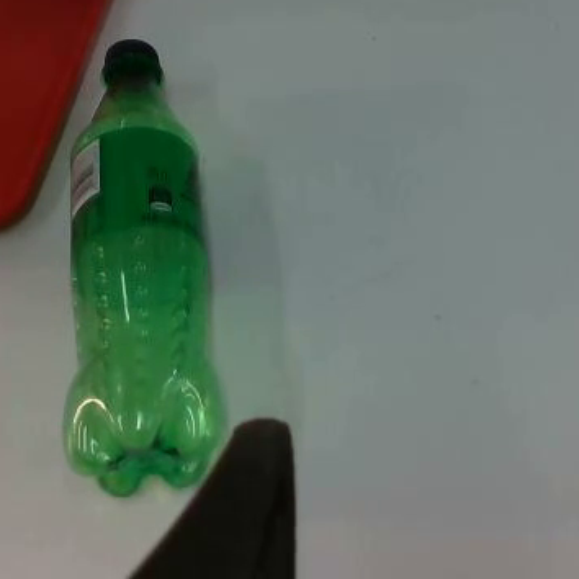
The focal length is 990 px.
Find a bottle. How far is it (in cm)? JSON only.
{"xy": [144, 403], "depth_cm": 38.2}
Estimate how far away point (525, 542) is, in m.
0.39
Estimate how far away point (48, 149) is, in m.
0.52
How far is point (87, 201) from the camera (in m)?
0.43
